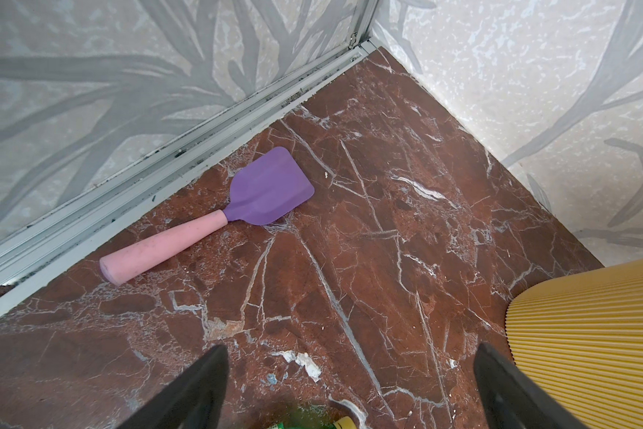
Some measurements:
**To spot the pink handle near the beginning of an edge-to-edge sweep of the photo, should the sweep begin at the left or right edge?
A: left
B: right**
A

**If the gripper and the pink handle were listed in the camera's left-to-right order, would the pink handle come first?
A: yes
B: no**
A

